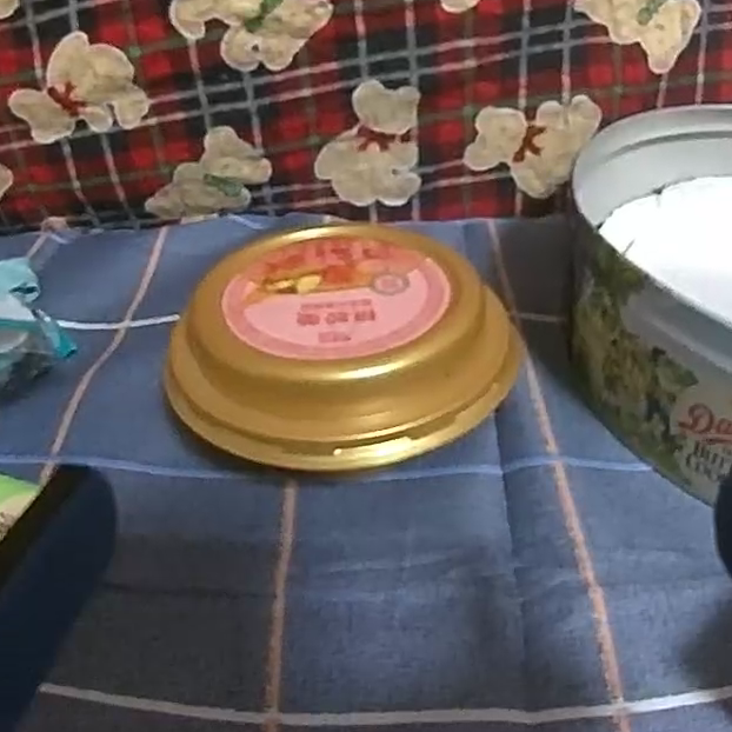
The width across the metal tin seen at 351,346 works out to 12 centimetres.
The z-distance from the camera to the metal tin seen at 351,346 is 21 centimetres.
